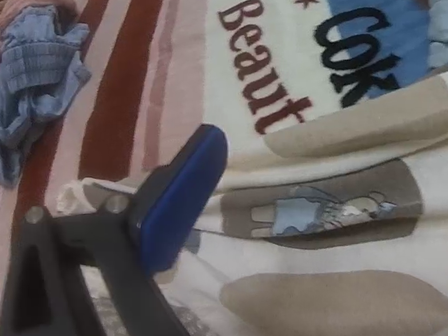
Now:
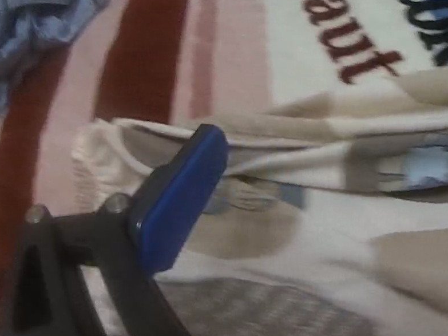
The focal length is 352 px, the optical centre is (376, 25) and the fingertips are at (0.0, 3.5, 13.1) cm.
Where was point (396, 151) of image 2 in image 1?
[264, 202]
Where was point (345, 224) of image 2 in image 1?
[228, 262]
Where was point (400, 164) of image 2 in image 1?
[272, 213]
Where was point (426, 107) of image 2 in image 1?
[295, 161]
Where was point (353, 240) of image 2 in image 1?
[233, 277]
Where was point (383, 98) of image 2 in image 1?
[255, 155]
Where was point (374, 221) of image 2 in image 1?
[251, 262]
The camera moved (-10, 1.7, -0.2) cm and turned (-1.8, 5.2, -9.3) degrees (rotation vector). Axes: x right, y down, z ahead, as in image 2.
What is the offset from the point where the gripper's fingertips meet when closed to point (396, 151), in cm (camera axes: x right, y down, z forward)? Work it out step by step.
Same point in image 1: (264, 202)
Lens distortion: too large to triangulate
Depth by eye ~ 16.8 cm
Right of the camera ~ 1.0 cm
Down from the camera ~ 6.3 cm
From the fingertips = (right, down, depth) - fingertips = (1.0, 6.3, 16.8) - (0.0, 3.5, 13.1) = (1.0, 2.8, 3.7) cm
If I closed now, would that point be between the fingertips? no
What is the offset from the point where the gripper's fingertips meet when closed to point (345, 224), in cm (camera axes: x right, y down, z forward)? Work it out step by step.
Same point in image 1: (228, 262)
Lens distortion: too large to triangulate
Depth by eye ~ 14.6 cm
Right of the camera ~ -1.5 cm
Down from the camera ~ 9.3 cm
From the fingertips = (right, down, depth) - fingertips = (-1.5, 9.3, 14.6) - (0.0, 3.5, 13.1) = (-1.5, 5.8, 1.5) cm
If I closed now, would that point be between the fingertips? no
